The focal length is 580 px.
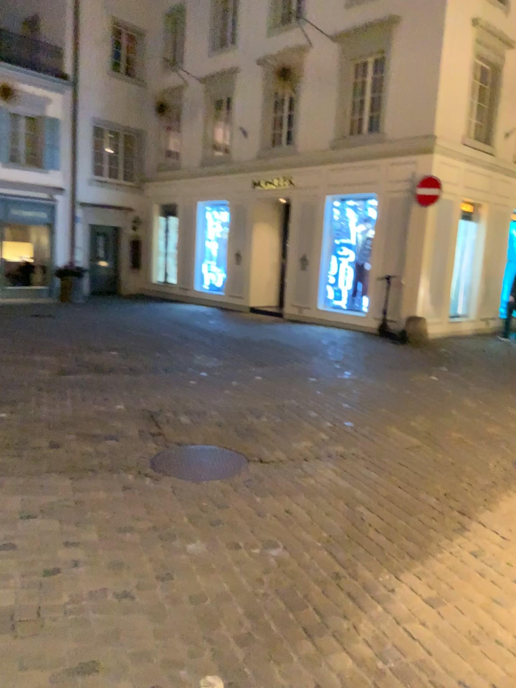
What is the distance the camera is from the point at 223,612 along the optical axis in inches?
95.6

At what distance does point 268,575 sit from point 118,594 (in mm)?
699

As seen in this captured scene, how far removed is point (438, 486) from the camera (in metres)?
3.97

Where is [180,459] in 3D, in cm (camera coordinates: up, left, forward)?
(-93, 58, 434)

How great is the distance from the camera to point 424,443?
4.87m

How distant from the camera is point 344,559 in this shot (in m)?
2.94

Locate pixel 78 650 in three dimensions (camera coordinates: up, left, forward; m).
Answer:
(-1.18, 0.67, 2.17)

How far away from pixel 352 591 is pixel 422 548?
63cm

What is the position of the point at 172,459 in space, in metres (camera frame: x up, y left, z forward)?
(-0.92, 0.64, 4.32)

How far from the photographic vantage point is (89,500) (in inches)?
138

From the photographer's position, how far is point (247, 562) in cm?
286

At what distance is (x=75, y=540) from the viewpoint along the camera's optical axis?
118 inches

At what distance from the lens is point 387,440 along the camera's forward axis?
4930 mm

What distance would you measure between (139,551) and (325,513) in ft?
3.82

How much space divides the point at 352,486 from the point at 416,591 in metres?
1.28

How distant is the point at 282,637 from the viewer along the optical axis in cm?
230
